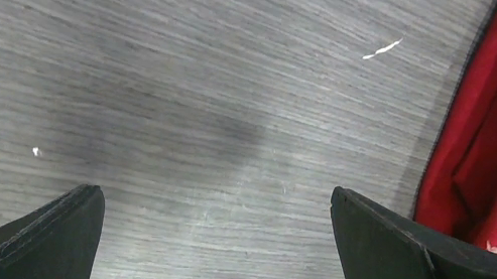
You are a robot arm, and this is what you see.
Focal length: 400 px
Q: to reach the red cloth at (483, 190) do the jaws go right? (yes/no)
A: Yes
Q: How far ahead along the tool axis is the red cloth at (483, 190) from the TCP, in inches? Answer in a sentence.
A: The fingertips would come level with the red cloth at (483, 190) after a forward move of 1.3in.
